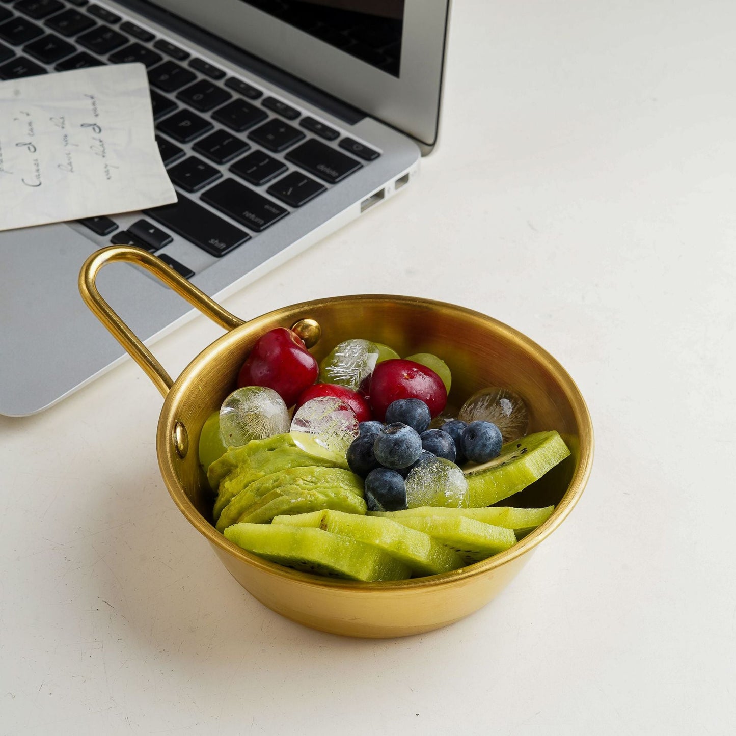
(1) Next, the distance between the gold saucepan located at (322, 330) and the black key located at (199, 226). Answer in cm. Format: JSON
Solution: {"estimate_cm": 10.0}
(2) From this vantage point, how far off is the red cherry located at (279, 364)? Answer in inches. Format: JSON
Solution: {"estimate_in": 15.5}
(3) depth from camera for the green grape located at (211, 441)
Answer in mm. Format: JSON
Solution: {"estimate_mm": 388}
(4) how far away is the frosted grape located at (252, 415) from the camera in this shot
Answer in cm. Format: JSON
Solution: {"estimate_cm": 38.0}
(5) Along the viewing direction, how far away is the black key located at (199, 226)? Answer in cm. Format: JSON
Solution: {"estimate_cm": 49.2}
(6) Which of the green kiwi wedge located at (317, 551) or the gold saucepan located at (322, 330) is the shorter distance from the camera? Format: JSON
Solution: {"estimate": "green kiwi wedge"}
